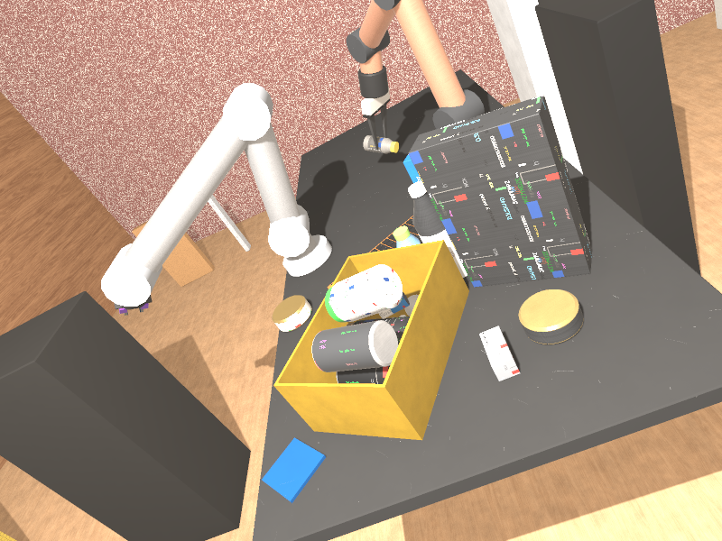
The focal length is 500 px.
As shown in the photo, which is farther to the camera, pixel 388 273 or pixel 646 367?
pixel 388 273

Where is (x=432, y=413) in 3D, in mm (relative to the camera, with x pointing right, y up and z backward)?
(104, -207, -723)

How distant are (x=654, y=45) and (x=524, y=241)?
92.8 centimetres

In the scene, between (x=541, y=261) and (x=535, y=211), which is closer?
(x=535, y=211)

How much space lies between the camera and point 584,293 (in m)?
0.758

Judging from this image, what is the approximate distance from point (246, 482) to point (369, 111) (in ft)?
5.268

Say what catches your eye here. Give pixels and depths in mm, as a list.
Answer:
- can [355, 347]: 705 mm
- tile [293, 469]: 761 mm
- bottle [382, 145]: 1401 mm
- jar [364, 294]: 755 mm

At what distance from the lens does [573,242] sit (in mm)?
754

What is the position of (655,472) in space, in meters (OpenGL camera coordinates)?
(0.814, -0.557, -1.378)

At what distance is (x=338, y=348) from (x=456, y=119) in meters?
0.567

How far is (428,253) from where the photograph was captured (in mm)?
859

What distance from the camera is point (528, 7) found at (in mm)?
1670

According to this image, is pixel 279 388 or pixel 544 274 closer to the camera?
pixel 279 388

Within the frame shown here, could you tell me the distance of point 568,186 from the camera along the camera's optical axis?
0.730 meters

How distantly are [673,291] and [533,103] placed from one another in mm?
322

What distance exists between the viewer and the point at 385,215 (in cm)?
127.3

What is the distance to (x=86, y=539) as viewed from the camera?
230.4 cm

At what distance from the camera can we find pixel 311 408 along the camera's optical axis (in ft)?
2.483
